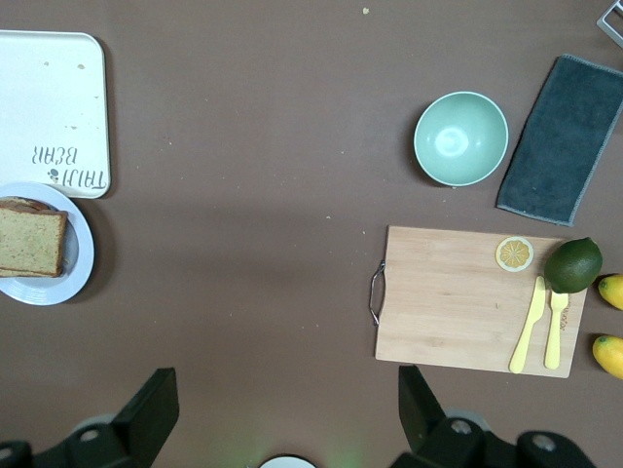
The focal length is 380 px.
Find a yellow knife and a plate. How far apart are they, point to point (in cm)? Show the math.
Yellow knife: pixel (535, 312), depth ~ 61.4 cm
Plate: pixel (37, 292), depth ~ 67.2 cm
Gap in the image plane ~ 86.3 cm
Depth gap = 67.2 - 61.4 = 5.8 cm
Straight-line distance = sqrt(gap in the image plane**2 + depth gap**2) = sqrt(86.3**2 + 5.8**2) = 86.5 cm
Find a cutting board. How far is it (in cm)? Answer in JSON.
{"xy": [455, 311], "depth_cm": 62.7}
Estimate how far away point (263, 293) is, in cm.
66.2
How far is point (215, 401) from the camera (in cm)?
70.9
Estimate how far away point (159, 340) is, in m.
0.696
